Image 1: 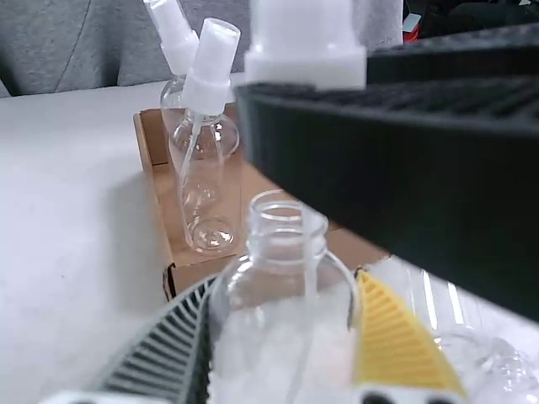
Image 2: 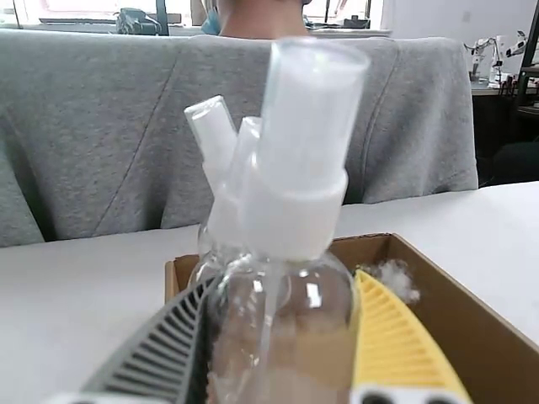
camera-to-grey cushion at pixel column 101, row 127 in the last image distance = 30.0 centimetres.
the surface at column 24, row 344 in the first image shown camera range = 20.9 centimetres.
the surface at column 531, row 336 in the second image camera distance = 24.2 centimetres.
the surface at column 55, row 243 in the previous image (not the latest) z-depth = 25.8 centimetres.
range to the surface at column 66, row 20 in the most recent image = 245.3 centimetres.
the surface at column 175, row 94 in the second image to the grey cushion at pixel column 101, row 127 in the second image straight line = 6.4 centimetres.
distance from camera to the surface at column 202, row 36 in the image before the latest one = 17.4 centimetres.
